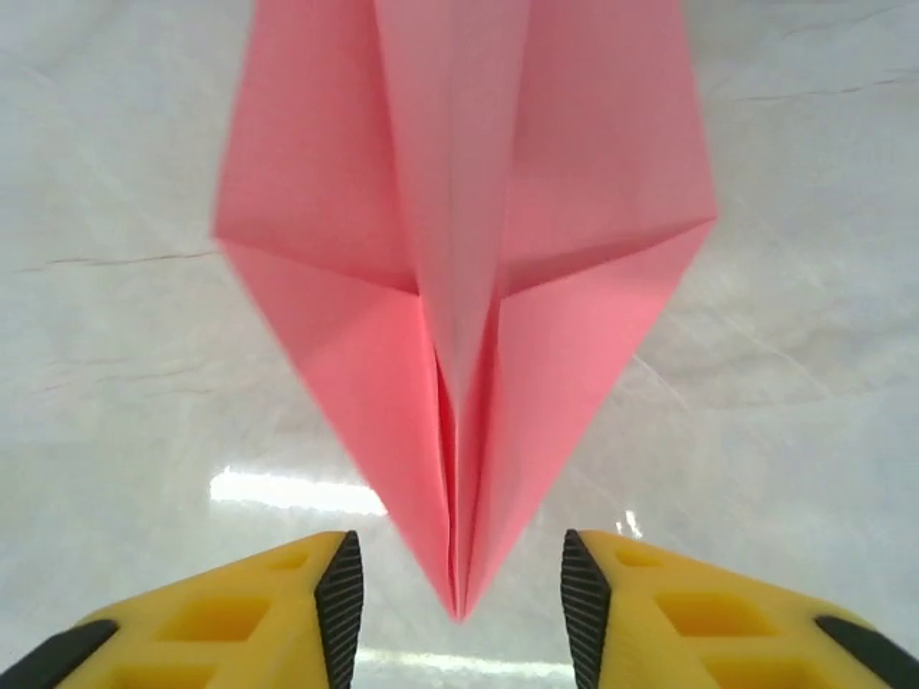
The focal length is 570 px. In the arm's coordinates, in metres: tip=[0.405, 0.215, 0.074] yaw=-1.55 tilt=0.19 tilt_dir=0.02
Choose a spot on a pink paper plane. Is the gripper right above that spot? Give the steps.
Pink paper plane: pixel (460, 289)
Spot straight below the gripper: (460, 431)
Offset right in the image ≈ 0.000 m
Offset up in the image ≈ 0.037 m
Image right, in the arm's axes = (cos(yaw), sin(yaw)) = (cos(-1.55), sin(-1.55)) = (0.021, -1.000)
Image up, in the arm's axes = (-sin(yaw), cos(yaw)) = (1.000, 0.021)
Move = offset right × image right + offset up × image up = 0.000 × (0.021, -1.000) + 0.037 × (1.000, 0.021) = (0.037, 0.001) m
Goal = tip + move = (0.405, 0.215) + (0.037, 0.001) = (0.442, 0.216) m
Length of the move = √(0.037² + 0.001²) = 0.037 m
Lined up (within 0.02 m)? 0.037 ≥ 0.02, so no
